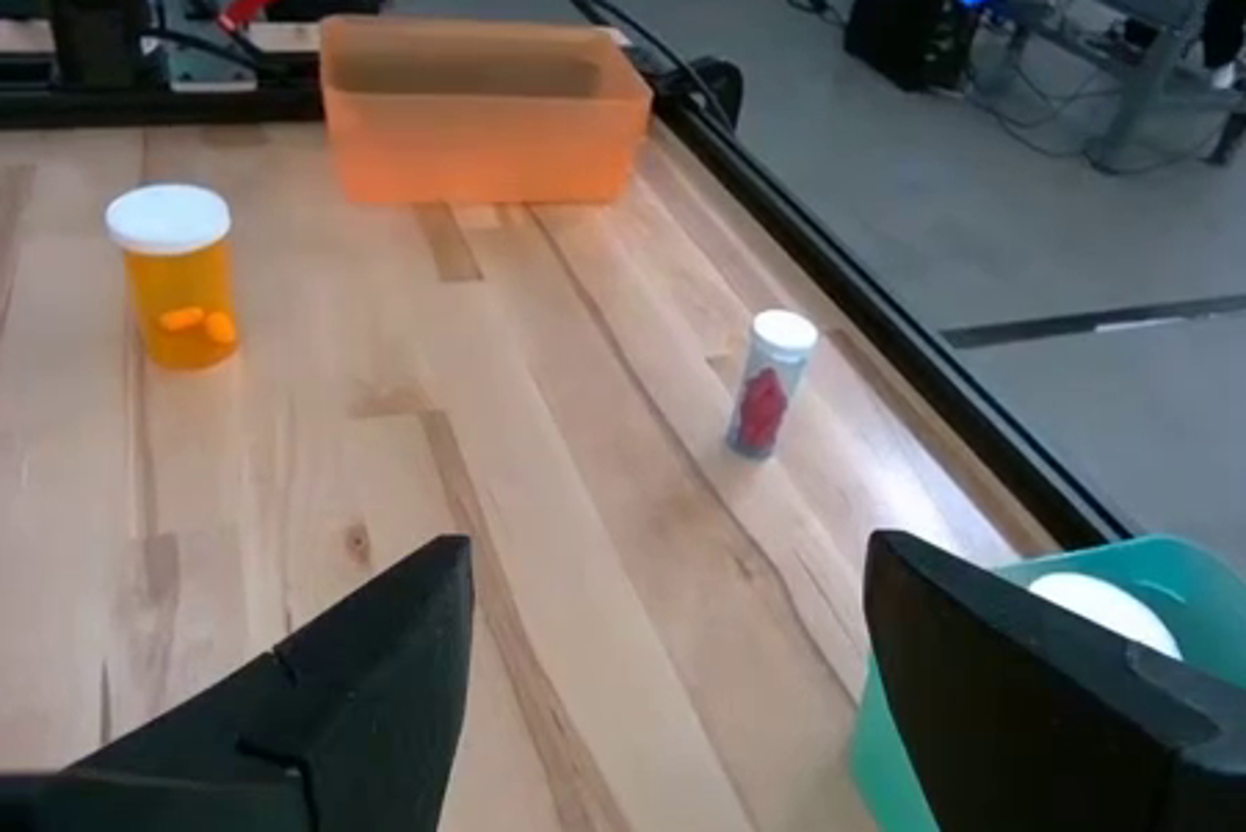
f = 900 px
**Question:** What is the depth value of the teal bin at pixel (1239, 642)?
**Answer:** 10.7 inches

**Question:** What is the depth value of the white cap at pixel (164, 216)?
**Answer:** 14.0 inches

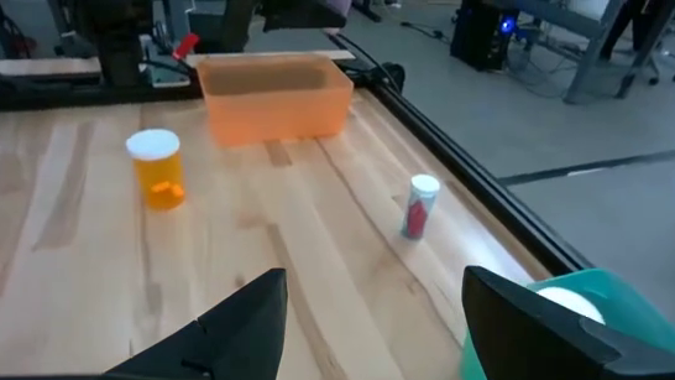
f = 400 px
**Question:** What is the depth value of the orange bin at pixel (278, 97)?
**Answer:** 18.9 inches

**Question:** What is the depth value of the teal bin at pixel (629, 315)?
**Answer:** 10.9 inches

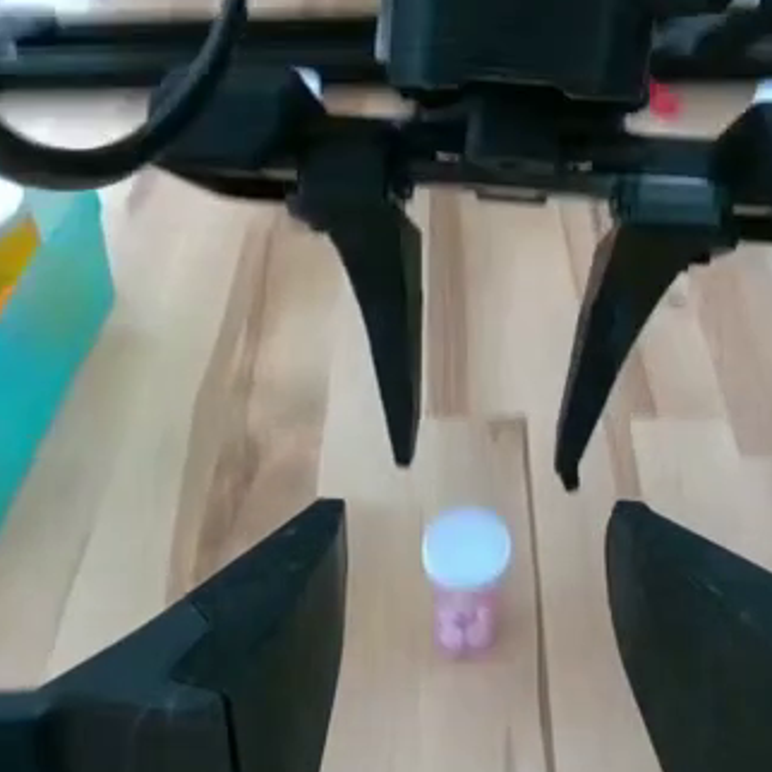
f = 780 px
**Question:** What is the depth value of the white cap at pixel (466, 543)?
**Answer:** 9.1 inches

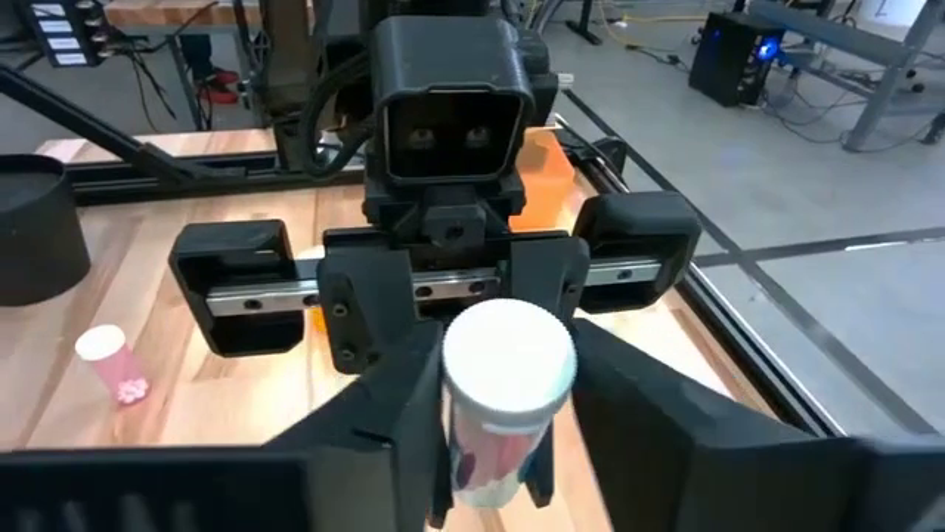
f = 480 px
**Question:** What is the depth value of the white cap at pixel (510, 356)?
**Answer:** 3.5 inches

